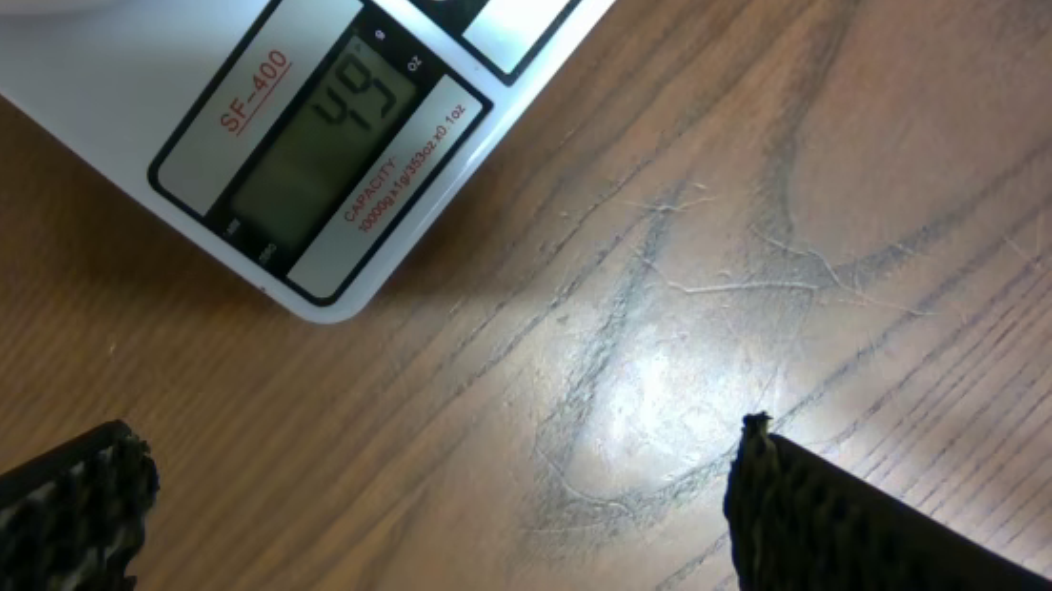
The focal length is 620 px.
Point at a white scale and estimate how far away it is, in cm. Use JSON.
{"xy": [292, 94], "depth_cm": 14.9}
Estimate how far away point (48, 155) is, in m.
0.171
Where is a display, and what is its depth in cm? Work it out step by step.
Position in the image: (296, 183)
Edges: (261, 230), (387, 63)
Size in the image = sqrt((387 - 261)**2 + (230 - 63)**2) = 209 px
Actual size ~ 5.2 cm
Depth = focal length * actual size / size in the image = 620 * 5.2 / 209 = 15.4 cm
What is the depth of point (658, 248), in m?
0.174
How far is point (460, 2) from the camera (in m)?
0.147
